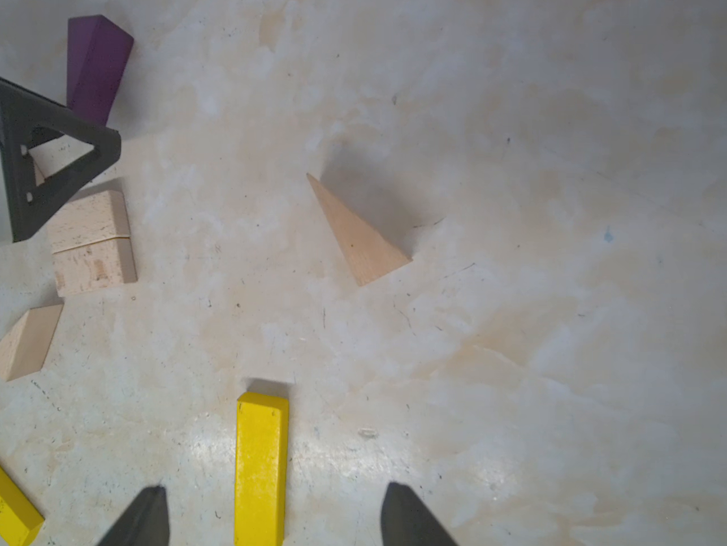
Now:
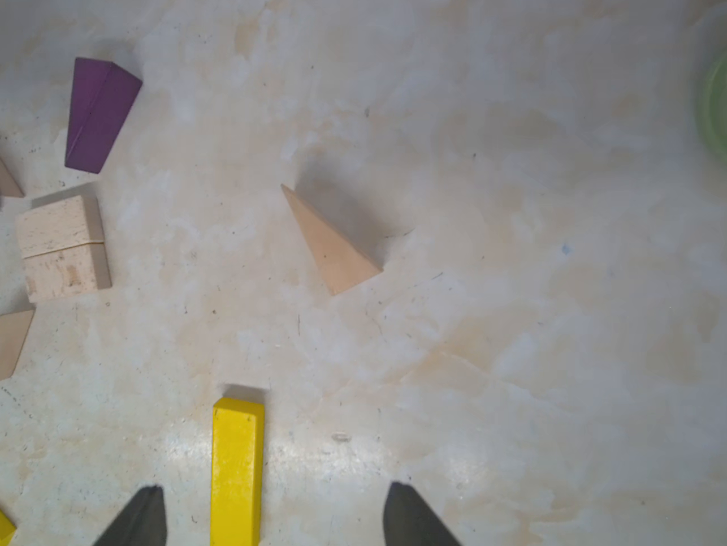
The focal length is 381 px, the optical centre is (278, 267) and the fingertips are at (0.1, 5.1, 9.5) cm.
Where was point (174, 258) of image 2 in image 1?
[198, 251]
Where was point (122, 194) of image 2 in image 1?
[148, 189]
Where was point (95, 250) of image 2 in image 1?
[121, 244]
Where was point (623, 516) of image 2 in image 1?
[675, 522]
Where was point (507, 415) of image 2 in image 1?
[544, 411]
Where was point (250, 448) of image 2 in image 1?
[274, 443]
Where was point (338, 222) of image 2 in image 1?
[365, 211]
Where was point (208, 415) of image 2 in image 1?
[232, 409]
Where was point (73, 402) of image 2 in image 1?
[100, 395]
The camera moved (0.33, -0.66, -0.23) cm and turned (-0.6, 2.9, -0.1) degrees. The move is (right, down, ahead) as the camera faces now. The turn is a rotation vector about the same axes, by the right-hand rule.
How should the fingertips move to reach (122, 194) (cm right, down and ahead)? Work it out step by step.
Same point in image 1: (148, 189)
Lens distortion: small, but non-square pixels can throw off triangulation
Depth ≈ 25.2 cm
Right of the camera ≈ -10.3 cm
Down from the camera ≈ -4.5 cm
From the fingertips = (right, down, depth) - fingertips = (-10.3, -4.5, 25.2) - (0.1, 5.1, 9.5) = (-10.4, -9.6, 15.7) cm
Is that point where the fingertips would close? no
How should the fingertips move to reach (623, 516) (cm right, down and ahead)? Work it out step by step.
Same point in image 1: (675, 522)
Lens distortion: small
With the camera's turn undone = (675, 522) rotated by (0.6, -2.9, 0.1) degrees = (634, 505)
Disparity in x = 634 - 623 = 11 px
Pixels from centre = 634 - 278 = 356 px
Depth = (focal length · move right - pixels from centre · move ahead) / disparity = (381 · 0.33 - 356 · (-0.23)) / 11 = (125.73 - (-81.88)) / 11 = 207.61 / 11 = 18.9 cm
Right of the camera ≈ 17.2 cm
Down from the camera ≈ 11.6 cm
From the fingertips = (right, down, depth) - fingertips = (17.2, 11.6, 18.9) - (0.1, 5.1, 9.5) = (17.1, 6.5, 9.4) cm
Is that point where the fingertips would close? no
